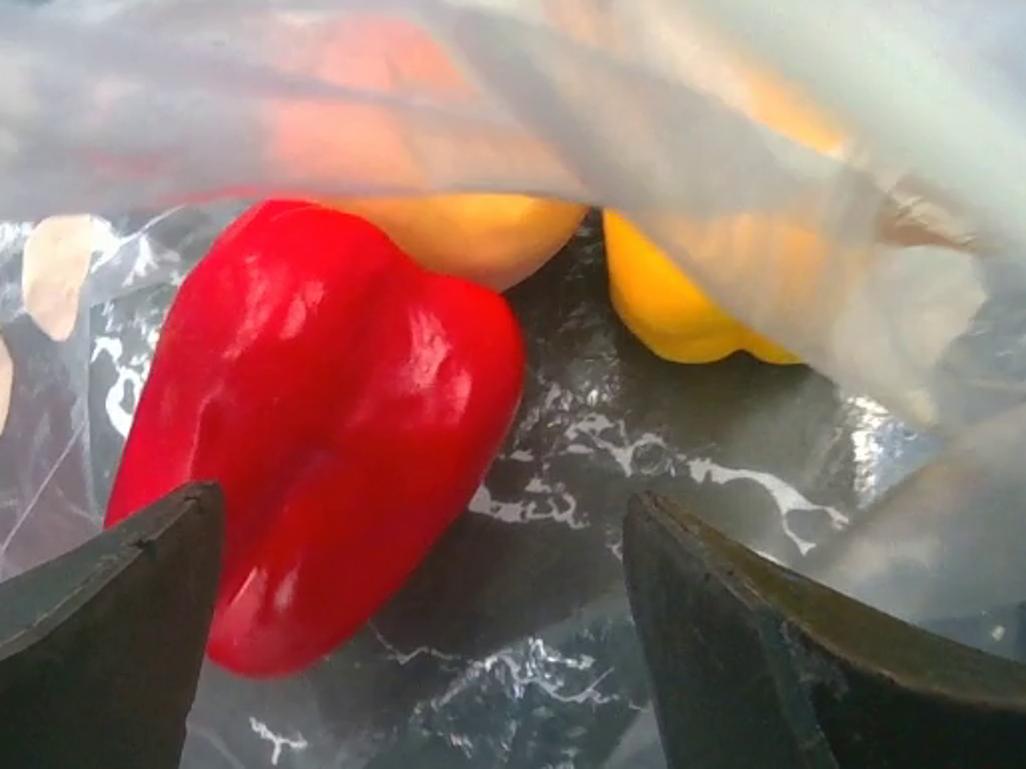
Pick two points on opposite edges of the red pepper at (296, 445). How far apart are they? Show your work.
True span ≈ 6.8 cm
Edges: (153, 366), (445, 527)
Span in pixels = √((445 − 153)² + (527 − 366)²) = 333 px
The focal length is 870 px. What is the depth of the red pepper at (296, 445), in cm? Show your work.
Depth = focal length × true span ÷ span in pixels = 870 × 6.8 ÷ 333 = 17.8 cm
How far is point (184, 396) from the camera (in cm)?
16.9
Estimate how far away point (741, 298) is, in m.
0.199
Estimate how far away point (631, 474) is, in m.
0.214
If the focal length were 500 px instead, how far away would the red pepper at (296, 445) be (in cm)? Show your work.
Depth = focal length × true span ÷ span in pixels = 500 × 6.8 ÷ 333 = 10.2 cm
